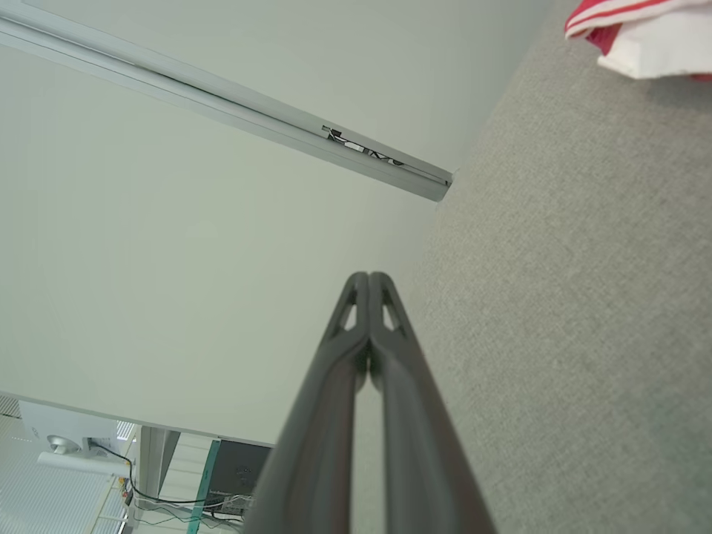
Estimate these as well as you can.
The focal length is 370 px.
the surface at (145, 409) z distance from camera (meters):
1.02
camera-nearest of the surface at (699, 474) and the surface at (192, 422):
surface at (699, 474)
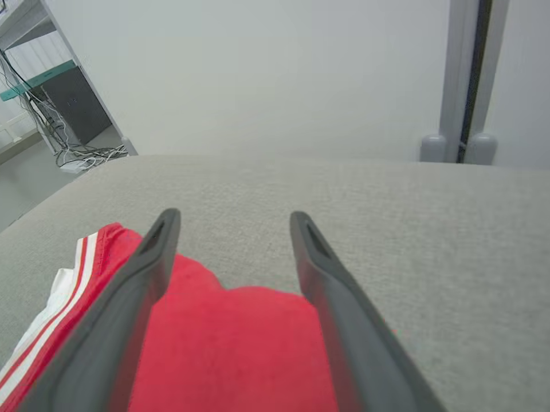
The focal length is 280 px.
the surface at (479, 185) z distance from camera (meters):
0.29
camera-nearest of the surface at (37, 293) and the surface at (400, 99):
surface at (37, 293)
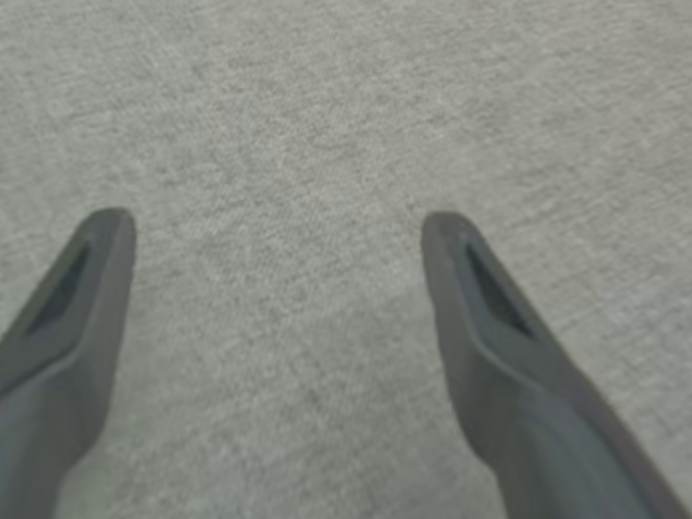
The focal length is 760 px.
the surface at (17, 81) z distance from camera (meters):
0.14
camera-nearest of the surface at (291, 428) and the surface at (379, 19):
surface at (291, 428)
